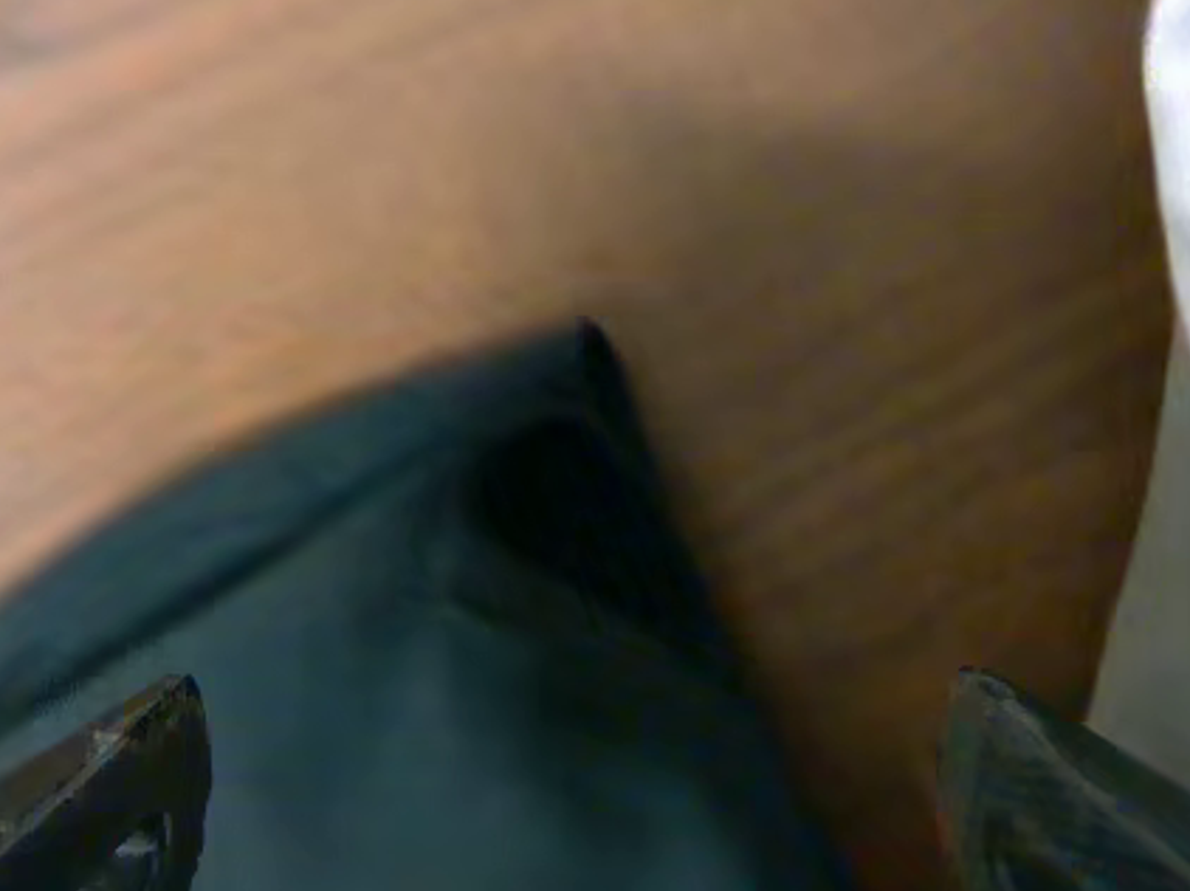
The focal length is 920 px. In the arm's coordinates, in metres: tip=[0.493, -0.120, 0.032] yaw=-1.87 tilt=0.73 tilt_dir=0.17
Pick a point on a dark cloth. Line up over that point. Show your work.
Dark cloth: pixel (410, 576)
Where the gripper would land: (673, 711)
Error right in the image ~ -0.046 m
Error up in the image ~ 0.019 m
Image right, in the arm's axes = (cos(yaw), sin(yaw)) = (cos(-1.87), sin(-1.87)) = (-0.295, -0.956)
Image up, in the arm's axes = (-sin(yaw), cos(yaw)) = (0.956, -0.295)
Move = error right * image right + error up * image up = -0.046 * (-0.295, -0.956) + 0.019 * (0.956, -0.295) = (0.032, 0.038) m
New position = tip + move = (0.493, -0.120) + (0.032, 0.038) = (0.525, -0.082) m
Length of the move = sqrt(0.032**2 + 0.038**2) = 0.050 m
Lined up to begin with (within 0.02 m)? 0.050 >= 0.02, so no
